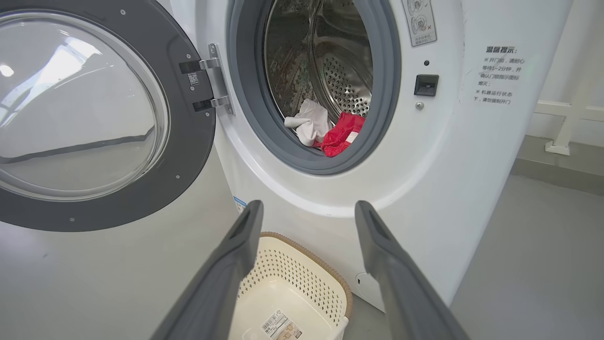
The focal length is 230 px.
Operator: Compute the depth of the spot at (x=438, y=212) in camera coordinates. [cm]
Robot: 29.1 centimeters.
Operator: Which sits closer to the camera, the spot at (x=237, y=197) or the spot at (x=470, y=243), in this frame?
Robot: The spot at (x=470, y=243).
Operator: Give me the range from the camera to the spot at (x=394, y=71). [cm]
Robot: 26.4 centimeters.
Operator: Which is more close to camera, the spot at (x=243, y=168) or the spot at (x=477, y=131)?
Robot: The spot at (x=477, y=131).
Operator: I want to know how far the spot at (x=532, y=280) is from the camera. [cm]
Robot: 52.7 centimeters.
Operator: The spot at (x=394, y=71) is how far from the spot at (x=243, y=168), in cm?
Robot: 41.4 centimeters.
